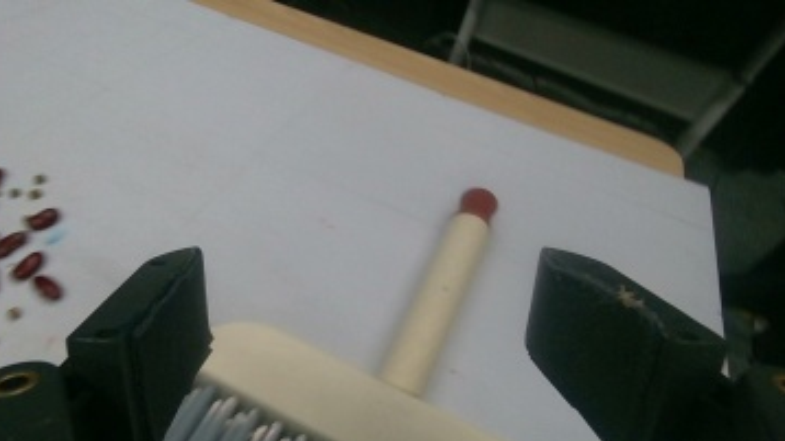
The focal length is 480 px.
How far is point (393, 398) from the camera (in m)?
0.177
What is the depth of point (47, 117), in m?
0.292
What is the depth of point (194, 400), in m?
0.177
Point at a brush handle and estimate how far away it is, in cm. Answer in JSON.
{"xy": [419, 338], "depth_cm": 22.1}
